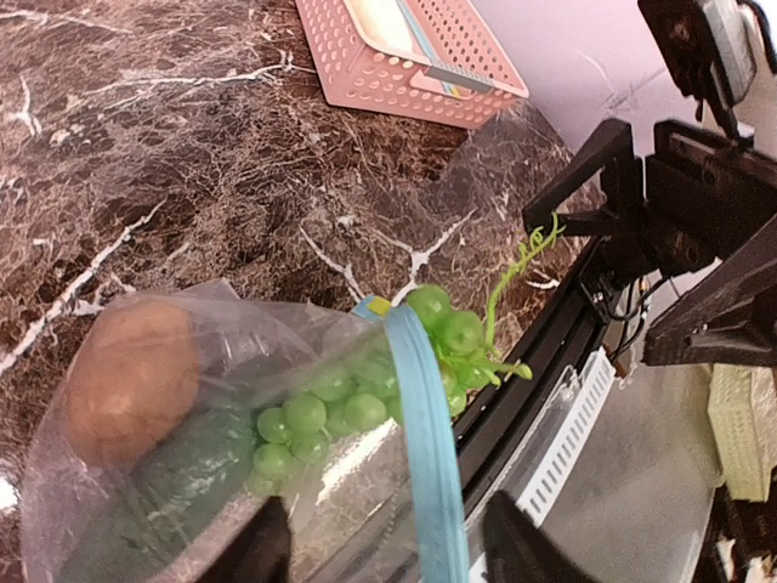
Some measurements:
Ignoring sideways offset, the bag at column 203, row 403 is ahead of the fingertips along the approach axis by 3.5 in.
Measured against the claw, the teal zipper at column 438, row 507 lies right.
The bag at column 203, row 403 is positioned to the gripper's left.
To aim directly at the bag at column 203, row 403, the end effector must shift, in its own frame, down.
